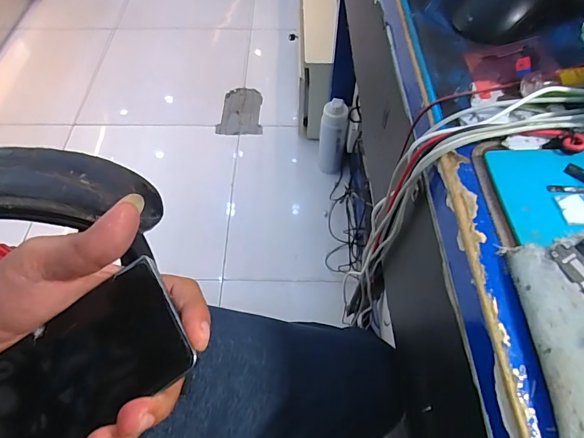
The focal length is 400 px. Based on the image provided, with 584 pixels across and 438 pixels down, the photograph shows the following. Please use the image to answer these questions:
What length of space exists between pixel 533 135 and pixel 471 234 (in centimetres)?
10.4

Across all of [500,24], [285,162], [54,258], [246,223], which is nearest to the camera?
[54,258]

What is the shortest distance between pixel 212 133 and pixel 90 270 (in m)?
1.375

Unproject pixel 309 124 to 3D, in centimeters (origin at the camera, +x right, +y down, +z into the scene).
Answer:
(5.8, -32.9, 138.6)

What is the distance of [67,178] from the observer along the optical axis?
1.310 feet

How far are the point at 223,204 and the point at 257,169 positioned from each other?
0.258m

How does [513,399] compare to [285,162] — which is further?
[285,162]

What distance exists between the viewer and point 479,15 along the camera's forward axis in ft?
1.278

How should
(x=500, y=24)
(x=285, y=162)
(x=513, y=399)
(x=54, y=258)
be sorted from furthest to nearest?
(x=285, y=162) > (x=500, y=24) > (x=513, y=399) > (x=54, y=258)

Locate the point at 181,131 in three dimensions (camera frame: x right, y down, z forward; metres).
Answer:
(-0.445, -0.349, 1.586)

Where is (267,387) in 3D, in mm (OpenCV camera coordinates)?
(-25, 167, 394)

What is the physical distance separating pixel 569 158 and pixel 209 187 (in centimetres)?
150.0

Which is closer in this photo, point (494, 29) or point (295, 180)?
point (494, 29)

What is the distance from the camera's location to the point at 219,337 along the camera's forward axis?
0.414m

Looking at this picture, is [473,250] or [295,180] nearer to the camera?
[473,250]

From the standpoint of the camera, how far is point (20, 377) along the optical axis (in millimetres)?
251

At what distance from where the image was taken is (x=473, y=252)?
26.5 cm

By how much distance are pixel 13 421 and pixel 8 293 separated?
10.2cm

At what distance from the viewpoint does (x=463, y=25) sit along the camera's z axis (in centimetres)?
39.2

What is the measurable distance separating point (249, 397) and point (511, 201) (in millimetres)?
294

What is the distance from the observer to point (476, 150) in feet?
1.013

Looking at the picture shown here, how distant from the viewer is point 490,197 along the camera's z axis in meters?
0.284

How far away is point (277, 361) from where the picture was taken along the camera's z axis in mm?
423
